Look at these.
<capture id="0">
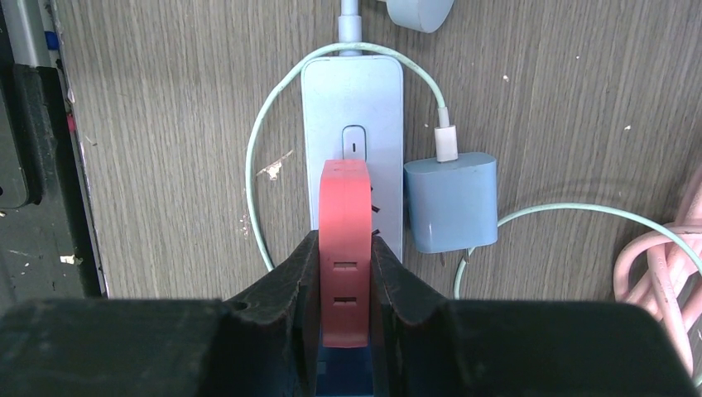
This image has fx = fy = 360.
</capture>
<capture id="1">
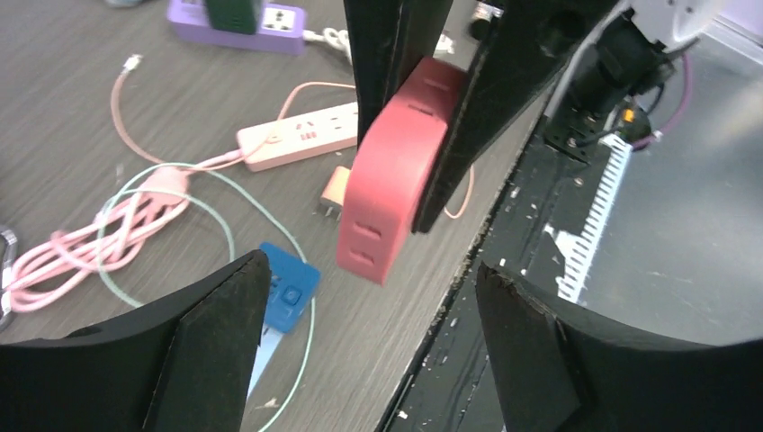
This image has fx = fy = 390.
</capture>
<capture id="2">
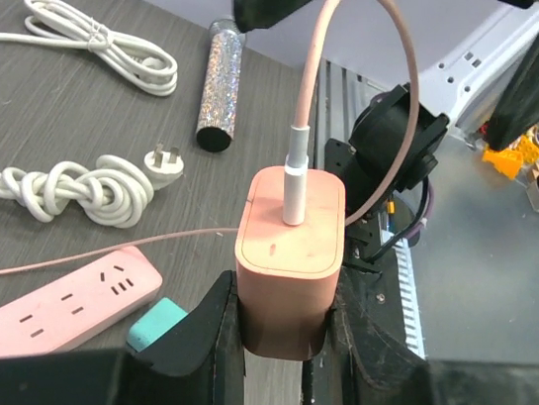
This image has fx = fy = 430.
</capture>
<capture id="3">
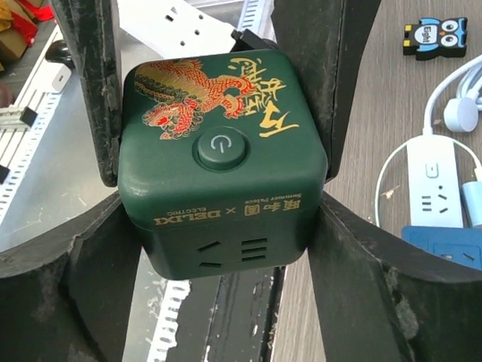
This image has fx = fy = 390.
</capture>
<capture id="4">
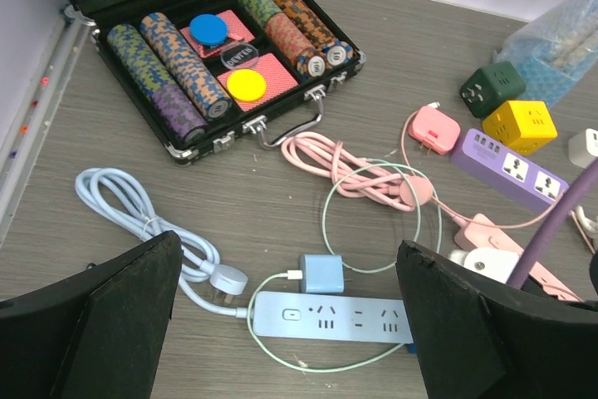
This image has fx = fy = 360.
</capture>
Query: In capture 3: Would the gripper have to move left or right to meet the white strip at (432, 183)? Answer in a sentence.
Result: With respect to the fingers, the white strip at (432, 183) is located on the right.
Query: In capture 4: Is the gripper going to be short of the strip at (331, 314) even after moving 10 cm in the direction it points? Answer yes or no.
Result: no
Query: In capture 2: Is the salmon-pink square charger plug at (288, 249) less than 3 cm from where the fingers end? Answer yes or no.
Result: no
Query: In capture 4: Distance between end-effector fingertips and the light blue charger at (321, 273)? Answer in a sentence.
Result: The gap from the gripper tips to the light blue charger at (321, 273) is around 24.5 cm.
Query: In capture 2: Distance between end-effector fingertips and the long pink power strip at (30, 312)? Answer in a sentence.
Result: The long pink power strip at (30, 312) lies roughly 22.4 cm from the fingertips.
